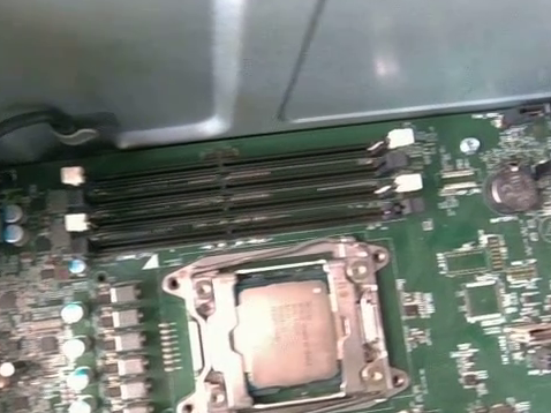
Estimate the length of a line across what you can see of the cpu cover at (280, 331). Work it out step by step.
Real span ≈ 8.5 cm
Edges: (190, 344), (380, 317)
Span in pixels = sqrt((380 - 190)^2 + (344 - 317)^2) = 192 px
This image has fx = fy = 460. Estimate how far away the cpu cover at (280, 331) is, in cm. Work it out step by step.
Distance from the camera = focal length * real span / span in pixels = 460 * 8.5 / 192 = 20.4 cm
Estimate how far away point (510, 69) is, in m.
0.180
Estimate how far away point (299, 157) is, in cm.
21.0
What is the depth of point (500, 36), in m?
0.152
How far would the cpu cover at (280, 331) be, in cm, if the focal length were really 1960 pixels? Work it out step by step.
Distance from the camera = focal length * real span / span in pixels = 1960 * 8.5 / 192 = 86.8 cm
